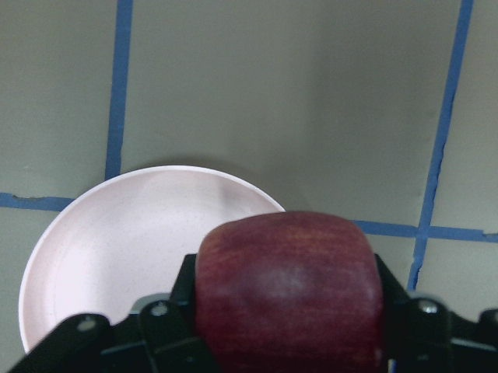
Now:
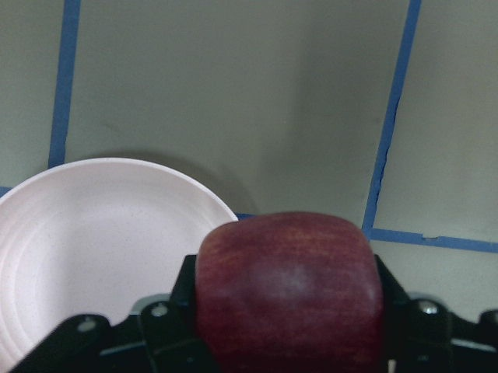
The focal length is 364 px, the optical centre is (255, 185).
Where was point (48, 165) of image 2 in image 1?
[105, 175]
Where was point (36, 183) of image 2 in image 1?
[97, 193]
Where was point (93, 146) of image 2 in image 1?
[147, 154]
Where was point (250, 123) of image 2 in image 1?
[300, 124]
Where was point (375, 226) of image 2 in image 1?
[433, 224]
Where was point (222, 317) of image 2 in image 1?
moved
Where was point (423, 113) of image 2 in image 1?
[480, 103]
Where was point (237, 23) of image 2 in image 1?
[284, 23]
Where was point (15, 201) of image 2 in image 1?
[77, 211]
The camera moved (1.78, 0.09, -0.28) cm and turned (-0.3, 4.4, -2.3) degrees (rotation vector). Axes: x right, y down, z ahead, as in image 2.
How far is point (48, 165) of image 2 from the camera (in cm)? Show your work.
In image 1: (105, 175)
Lens distortion: small
With the camera's turn undone = (105, 175) rotated by (0.3, -4.4, 2.3) degrees = (72, 166)
Disparity in x = 72 - 48 = 24 px
Pixels from centre = 72 - 255 = -183 px
Depth = (focal length * move right - pixels from centre * move ahead) / disparity = (364 * 1.78 - (-183) * (-0.28)) / 24 = (647.92 - 51.24) / 24 = 596.68 / 24 = 24.9 cm
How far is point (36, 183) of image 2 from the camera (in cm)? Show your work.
In image 1: (97, 193)
Lens distortion: small
With the camera's turn undone = (97, 193) rotated by (0.3, -4.4, 2.3) degrees = (62, 184)
Disparity in x = 62 - 36 = 26 px
Pixels from centre = 62 - 255 = -193 px
Depth = (focal length * move right - pixels from centre * move ahead) / disparity = (364 * 1.78 - (-193) * (-0.28)) / 26 = (647.92 - 54.04) / 26 = 593.88 / 26 = 22.8 cm
